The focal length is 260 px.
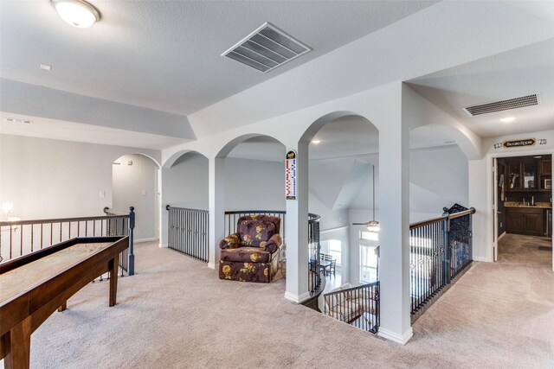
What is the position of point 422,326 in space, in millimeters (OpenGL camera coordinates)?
(1521, -1480, -2740)

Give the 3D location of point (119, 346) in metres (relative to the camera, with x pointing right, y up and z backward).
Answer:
(-1.41, -1.46, -2.35)

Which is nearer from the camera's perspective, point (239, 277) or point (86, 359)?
point (86, 359)

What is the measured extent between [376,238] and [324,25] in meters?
9.85

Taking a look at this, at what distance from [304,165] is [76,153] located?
16.0 feet

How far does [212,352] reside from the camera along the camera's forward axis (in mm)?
2301

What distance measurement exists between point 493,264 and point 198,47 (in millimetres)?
6014

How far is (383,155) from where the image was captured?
2590 millimetres

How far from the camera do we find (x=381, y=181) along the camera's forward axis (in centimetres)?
264

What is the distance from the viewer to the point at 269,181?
28.6 feet

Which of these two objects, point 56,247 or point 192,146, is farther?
point 192,146

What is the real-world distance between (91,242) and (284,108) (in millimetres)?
2927

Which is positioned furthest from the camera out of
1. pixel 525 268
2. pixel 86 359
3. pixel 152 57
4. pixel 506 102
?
pixel 525 268

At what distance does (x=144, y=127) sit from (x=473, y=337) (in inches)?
201

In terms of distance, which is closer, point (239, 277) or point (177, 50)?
point (177, 50)

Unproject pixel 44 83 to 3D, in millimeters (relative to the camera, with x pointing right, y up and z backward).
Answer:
(-2860, 1246, -3234)

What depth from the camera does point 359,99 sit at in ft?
9.17

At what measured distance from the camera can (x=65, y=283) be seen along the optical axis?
6.31 ft

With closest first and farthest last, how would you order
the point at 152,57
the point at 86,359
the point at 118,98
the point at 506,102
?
the point at 86,359, the point at 152,57, the point at 506,102, the point at 118,98

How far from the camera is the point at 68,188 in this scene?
529 cm

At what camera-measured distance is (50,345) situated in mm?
2369

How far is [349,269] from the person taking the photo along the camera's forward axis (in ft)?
36.2

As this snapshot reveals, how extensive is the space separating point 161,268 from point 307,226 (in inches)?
113
